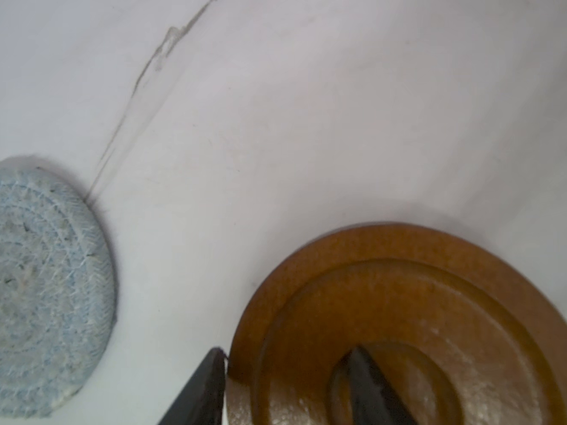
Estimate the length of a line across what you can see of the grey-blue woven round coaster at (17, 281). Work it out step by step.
True size ~ 10.2 cm
Edge pixels: (17, 169), (19, 416)
Apparent size = sqrt((19 - 17)**2 + (416 - 169)**2) = 247 px
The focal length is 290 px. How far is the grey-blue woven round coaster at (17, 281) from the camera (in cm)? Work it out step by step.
Depth = focal length * true size / apparent size = 290 * 10.2 / 247 = 12.0 cm
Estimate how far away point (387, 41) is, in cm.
9.8
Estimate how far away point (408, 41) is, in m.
0.096
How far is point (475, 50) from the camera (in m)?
0.092
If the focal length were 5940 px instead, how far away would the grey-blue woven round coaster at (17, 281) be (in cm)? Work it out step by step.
Depth = focal length * true size / apparent size = 5940 * 10.2 / 247 = 245.3 cm
